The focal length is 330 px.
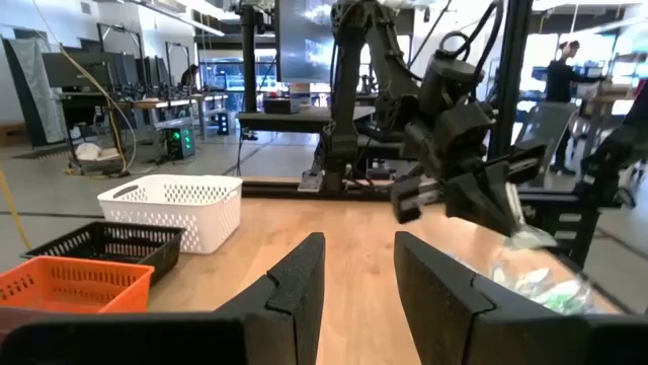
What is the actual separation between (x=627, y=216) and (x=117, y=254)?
394.1 cm

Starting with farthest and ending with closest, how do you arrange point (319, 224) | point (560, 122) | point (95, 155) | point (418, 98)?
point (95, 155), point (560, 122), point (319, 224), point (418, 98)

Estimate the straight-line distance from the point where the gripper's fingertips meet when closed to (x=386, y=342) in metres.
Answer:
0.275

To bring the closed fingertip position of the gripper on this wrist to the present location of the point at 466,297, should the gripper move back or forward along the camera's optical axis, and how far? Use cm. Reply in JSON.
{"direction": "back", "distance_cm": 4.6}

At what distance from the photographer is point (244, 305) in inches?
2.38

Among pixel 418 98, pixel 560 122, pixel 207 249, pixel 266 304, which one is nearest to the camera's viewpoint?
pixel 266 304

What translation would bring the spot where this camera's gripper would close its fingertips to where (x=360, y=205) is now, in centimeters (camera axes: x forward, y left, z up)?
(62.0, -6.6, -2.4)

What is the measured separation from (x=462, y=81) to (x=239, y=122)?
103.2 centimetres

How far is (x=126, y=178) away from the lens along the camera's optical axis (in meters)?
3.765

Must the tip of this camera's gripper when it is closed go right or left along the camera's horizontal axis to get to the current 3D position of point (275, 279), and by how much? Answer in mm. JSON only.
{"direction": "left", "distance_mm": 21}

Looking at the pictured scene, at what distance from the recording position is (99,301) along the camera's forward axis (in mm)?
378

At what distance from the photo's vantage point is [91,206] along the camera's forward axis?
3.008 meters

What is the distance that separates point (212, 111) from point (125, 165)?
6.075 ft

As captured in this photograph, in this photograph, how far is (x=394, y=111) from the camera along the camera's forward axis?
0.462 meters

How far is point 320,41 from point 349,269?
85.5 centimetres

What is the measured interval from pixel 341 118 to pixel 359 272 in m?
0.356

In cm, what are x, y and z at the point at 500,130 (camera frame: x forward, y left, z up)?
(69.5, -37.1, 11.8)

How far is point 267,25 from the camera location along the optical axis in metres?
1.311

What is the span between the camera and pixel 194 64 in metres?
5.197

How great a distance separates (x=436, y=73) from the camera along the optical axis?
15.30 inches

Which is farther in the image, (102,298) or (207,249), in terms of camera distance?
(207,249)

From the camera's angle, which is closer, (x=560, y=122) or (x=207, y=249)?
(x=207, y=249)

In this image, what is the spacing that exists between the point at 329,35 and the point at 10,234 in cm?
286.8

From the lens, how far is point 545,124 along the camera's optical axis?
2024mm

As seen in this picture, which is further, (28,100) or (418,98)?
(28,100)

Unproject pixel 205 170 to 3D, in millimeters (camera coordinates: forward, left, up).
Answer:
(3976, 1478, 182)

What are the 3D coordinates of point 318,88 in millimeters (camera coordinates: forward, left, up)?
(1237, 31, 366)
